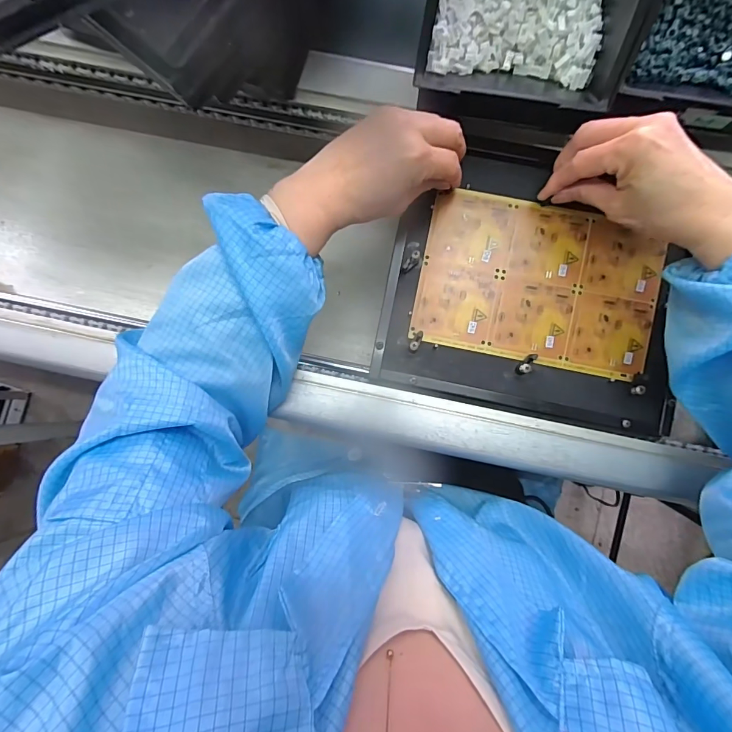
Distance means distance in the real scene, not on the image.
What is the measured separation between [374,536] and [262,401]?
0.476 ft

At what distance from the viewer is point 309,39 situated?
1.226 feet

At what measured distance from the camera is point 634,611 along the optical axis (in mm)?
223

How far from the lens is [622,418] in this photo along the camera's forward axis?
0.35 metres

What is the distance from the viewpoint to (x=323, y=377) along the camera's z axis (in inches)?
14.56

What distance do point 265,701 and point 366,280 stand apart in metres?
0.41

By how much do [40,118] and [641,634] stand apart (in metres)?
0.75

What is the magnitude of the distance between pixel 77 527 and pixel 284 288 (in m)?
0.19

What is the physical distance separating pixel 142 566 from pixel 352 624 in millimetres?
109

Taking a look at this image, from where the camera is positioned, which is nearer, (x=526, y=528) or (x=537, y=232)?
(x=526, y=528)

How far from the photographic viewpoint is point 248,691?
152mm

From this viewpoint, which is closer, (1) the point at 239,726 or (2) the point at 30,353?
(1) the point at 239,726

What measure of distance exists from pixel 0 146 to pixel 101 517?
1.759 ft

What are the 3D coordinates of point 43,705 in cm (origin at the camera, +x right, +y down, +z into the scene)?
(-11.7, 12.4, 14.0)

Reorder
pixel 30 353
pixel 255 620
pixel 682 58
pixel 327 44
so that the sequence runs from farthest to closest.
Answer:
pixel 30 353 → pixel 327 44 → pixel 682 58 → pixel 255 620

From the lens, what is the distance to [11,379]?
1135mm

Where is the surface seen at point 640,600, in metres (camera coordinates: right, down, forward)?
(0.161, 0.137, 0.224)

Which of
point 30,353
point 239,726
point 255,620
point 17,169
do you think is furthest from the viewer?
point 17,169

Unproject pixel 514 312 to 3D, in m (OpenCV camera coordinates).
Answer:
(0.136, -0.048, 0.365)

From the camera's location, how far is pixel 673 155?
0.882 feet

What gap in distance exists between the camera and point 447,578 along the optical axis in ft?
0.78

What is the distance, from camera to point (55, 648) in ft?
0.49

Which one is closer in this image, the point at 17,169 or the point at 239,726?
the point at 239,726
